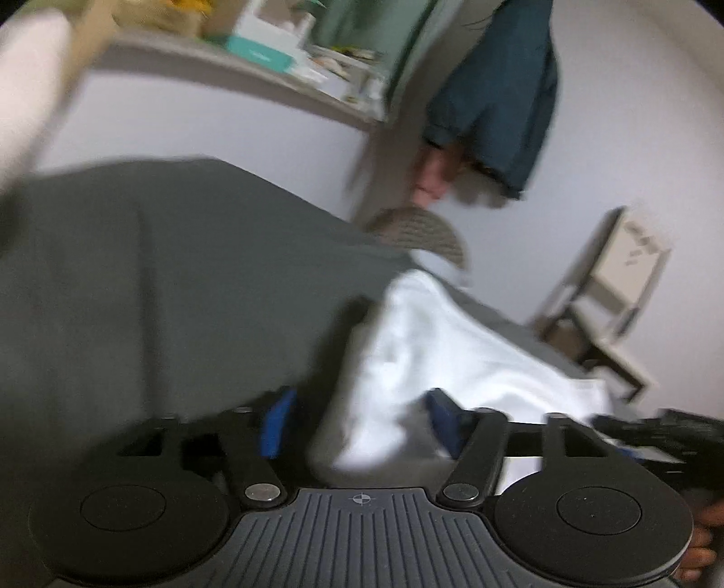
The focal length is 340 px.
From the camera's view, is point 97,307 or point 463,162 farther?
point 463,162

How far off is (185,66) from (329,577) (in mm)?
428

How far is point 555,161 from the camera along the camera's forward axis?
3.723ft

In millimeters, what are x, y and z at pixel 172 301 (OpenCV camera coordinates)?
(-109, -9, 177)

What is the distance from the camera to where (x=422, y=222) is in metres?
1.410

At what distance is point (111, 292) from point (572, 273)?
159.8 cm

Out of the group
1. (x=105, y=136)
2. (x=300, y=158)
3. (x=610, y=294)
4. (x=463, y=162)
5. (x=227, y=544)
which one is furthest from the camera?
(x=610, y=294)

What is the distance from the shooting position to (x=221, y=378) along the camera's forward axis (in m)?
0.155

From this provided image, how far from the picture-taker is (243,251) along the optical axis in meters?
0.250

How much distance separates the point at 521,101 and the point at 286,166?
732mm

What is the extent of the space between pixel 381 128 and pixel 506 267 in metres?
0.804

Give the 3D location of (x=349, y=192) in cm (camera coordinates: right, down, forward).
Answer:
(-3.9, -44.2, 116.1)

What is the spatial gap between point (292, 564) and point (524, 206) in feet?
4.895

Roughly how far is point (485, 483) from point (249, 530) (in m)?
0.049

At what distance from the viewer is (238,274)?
225 millimetres

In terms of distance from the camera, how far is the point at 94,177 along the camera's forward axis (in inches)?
9.22

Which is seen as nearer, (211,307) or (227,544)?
(227,544)

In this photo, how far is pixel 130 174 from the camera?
0.269 metres

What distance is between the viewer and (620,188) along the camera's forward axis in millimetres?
1079

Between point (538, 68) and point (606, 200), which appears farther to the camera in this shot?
point (606, 200)

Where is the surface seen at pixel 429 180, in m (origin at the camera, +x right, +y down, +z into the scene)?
(0.223, -0.441, 1.029)

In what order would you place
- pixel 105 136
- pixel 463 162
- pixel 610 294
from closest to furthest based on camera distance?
pixel 105 136
pixel 463 162
pixel 610 294

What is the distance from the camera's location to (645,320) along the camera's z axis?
4.023ft
